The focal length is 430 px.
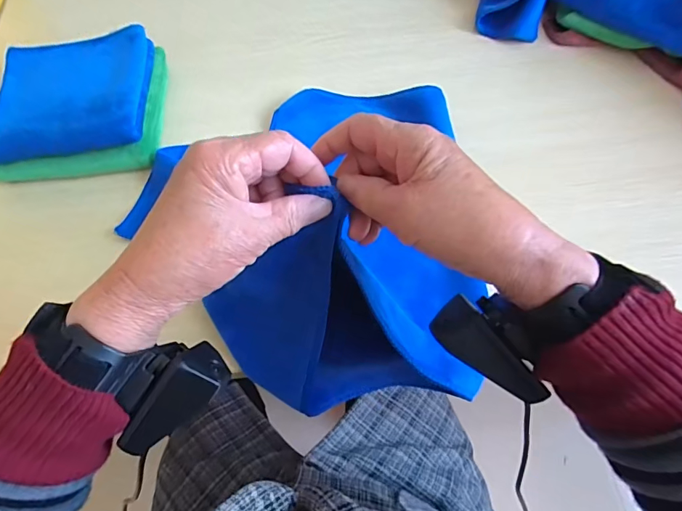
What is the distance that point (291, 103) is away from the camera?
49.6 centimetres

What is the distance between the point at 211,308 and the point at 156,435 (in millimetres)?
137

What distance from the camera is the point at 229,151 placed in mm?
211

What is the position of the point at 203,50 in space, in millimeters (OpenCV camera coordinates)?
(-182, -270, 559)

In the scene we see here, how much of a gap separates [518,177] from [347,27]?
0.965 ft

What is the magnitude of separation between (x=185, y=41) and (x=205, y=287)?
48.8 centimetres

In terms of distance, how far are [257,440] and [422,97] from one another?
0.453 metres

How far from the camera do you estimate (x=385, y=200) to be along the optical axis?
0.742 feet

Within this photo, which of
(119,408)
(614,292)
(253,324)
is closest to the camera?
(614,292)

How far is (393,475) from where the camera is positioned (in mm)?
451

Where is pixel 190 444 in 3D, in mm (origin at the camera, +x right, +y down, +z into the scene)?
(-192, 241, 540)

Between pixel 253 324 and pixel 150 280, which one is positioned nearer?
pixel 150 280

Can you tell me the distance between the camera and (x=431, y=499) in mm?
447

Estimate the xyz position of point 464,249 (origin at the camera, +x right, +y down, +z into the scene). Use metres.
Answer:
(0.059, -0.003, 0.210)

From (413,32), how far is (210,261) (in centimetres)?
47.0

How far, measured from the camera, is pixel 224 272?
0.216m

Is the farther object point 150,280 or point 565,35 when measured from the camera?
point 565,35

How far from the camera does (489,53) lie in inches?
21.46

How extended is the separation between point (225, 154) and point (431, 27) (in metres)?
0.451

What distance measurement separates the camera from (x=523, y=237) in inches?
8.07

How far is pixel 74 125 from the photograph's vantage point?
0.431m

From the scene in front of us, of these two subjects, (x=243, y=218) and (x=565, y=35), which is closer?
(x=243, y=218)

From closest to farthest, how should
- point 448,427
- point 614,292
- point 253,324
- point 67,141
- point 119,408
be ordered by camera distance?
point 614,292 → point 119,408 → point 253,324 → point 67,141 → point 448,427
